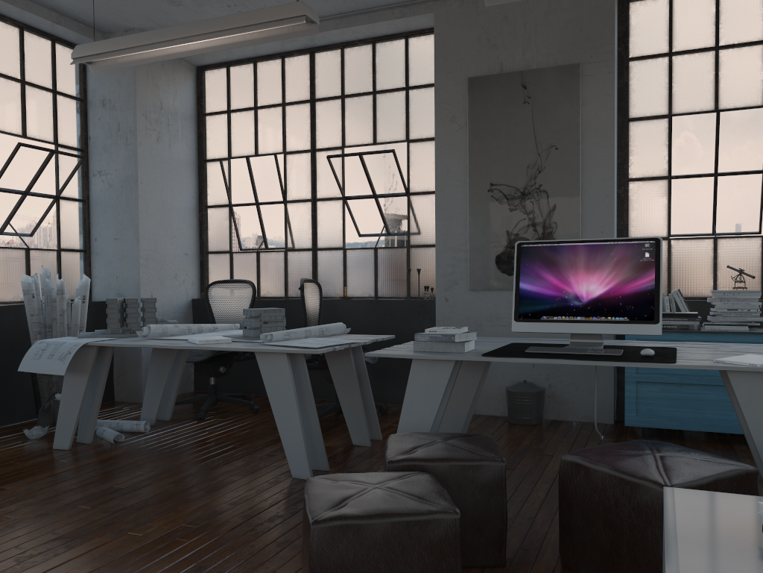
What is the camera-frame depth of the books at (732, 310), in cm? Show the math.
Opposite edges: (710, 310), (759, 309)
Real size parallel to the image plane ≈ 33.4 cm
Size in pixels = sqrt((759 - 710)^2 + (310 - 309)^2) = 49 px
Focal length ≈ 660 px
Distance from the camera = focal length * real size / size in pixels = 660 * 33.4 / 49 = 449.9 cm
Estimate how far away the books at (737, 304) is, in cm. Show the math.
Opposite edges: (712, 304), (762, 304)
Real size parallel to the image plane ≈ 34.5 cm
Size in pixels = 762 - 712 = 50 px
Distance from the camera = focal length * real size / size in pixels = 660 * 34.5 / 50 = 455.4 cm
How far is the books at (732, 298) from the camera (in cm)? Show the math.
Opposite edges: (711, 297), (760, 297)
Real size parallel to the image plane ≈ 33.1 cm
Size in pixels = 760 - 711 = 49 px
Distance from the camera = focal length * real size / size in pixels = 660 * 33.1 / 49 = 445.8 cm
